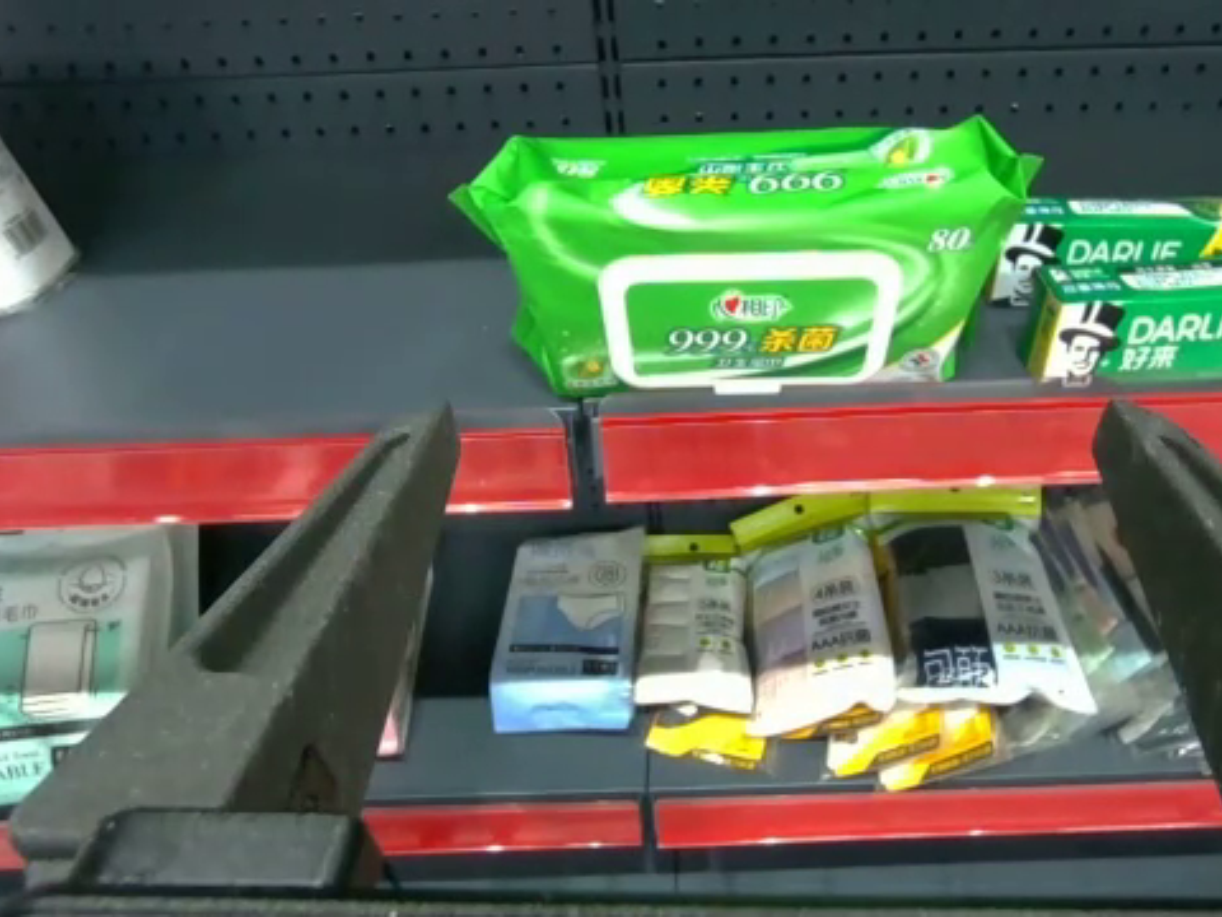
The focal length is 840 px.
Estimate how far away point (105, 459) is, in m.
0.375
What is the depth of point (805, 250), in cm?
30.6
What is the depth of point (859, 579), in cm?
73.1
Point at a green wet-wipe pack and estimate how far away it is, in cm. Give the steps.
Position in the image: (747, 263)
Opposite edges: (516, 270), (999, 249)
Size in pixels = √((999 − 516)² + (270 − 249)²) = 483 px
Physical size ≈ 18.3 cm
Distance from the camera = focal length × physical size ÷ size in pixels = 840 × 18.3 ÷ 483 = 31.8 cm
